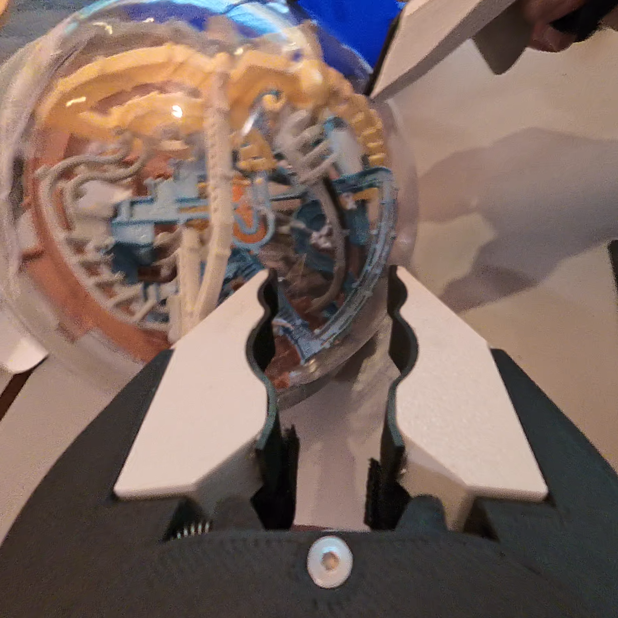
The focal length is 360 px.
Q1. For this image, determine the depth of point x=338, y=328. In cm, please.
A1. 14.6

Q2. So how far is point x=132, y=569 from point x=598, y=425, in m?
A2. 0.242

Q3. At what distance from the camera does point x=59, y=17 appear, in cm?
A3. 259.2

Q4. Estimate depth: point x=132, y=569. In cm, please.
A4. 5.0

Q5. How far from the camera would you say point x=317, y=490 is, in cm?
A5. 23.4

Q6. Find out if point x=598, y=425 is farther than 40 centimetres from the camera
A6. No

